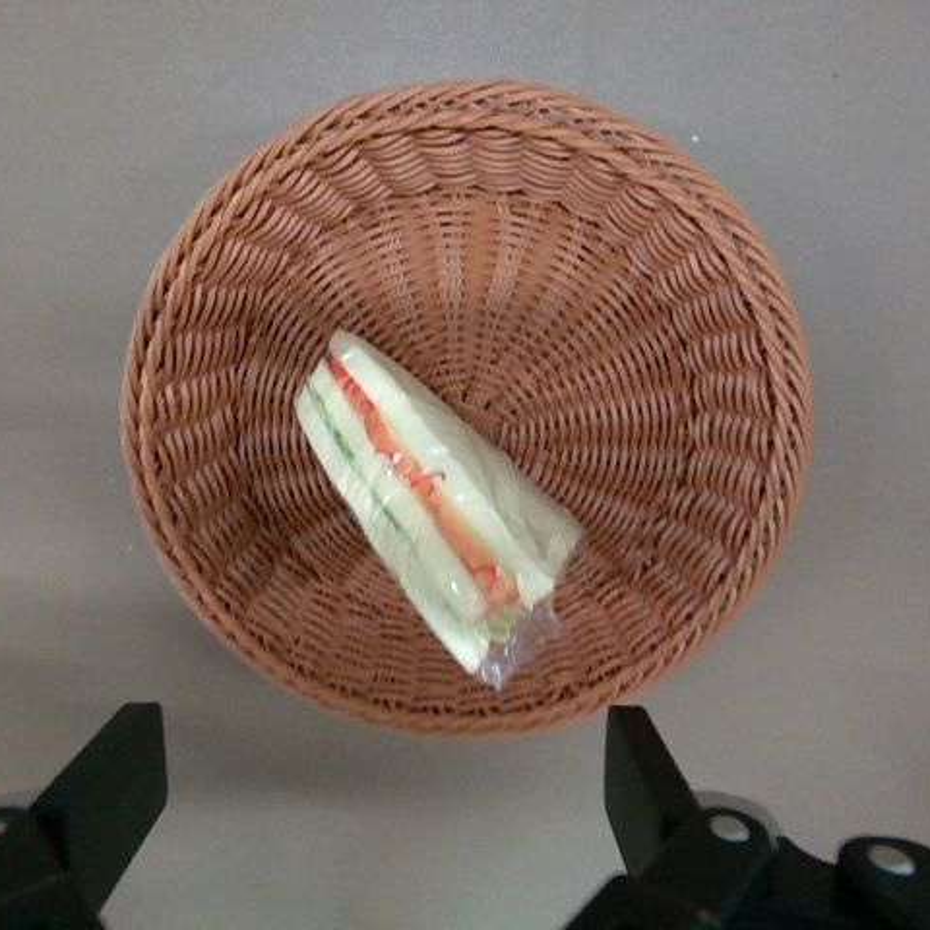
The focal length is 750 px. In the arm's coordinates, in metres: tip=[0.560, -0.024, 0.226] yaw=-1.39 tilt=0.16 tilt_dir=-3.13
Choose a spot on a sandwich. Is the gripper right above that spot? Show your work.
Sandwich: pixel (431, 502)
Where the gripper would land: (421, 504)
Offset right in the picture ~ 0.003 m
Offset up in the picture ~ 0.000 m
Picture right, in the arm's axes = (cos(yaw), sin(yaw)) = (cos(-1.39), sin(-1.39)) = (0.180, -0.984)
Picture up, in the arm's axes = (-sin(yaw), cos(yaw)) = (0.984, 0.180)
Move = offset right * picture right + offset up * picture up = 0.003 * (0.180, -0.984) + 0.000 * (0.984, 0.180) = (0.001, -0.003) m
New position = tip + move = (0.560, -0.024) + (0.001, -0.003) = (0.561, -0.027) m
Length of the move = sqrt(0.001**2 + (-0.003)**2) = 0.003 m
Lined up (within 0.02 m)? 0.003 < 0.02, so yes
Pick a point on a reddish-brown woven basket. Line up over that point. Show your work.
Reddish-brown woven basket: pixel (208, 291)
Where the gripper would land: (421, 504)
Offset right in the picture ~ -0.091 m
Offset up in the picture ~ 0.076 m
Picture right, in the arm's axes = (cos(yaw), sin(yaw)) = (cos(-1.39), sin(-1.39)) = (0.180, -0.984)
Picture up, in the arm's axes = (-sin(yaw), cos(yaw)) = (0.984, 0.180)
Move = offset right * picture right + offset up * picture up = -0.091 * (0.180, -0.984) + 0.076 * (0.984, 0.180) = (0.058, 0.103) m
New position = tip + move = (0.560, -0.024) + (0.058, 0.103) = (0.618, 0.079) m
Length of the move = sqrt(0.058**2 + 0.103**2) = 0.118 m
Lined up already (within 0.02 m)? 0.118 >= 0.02, so no
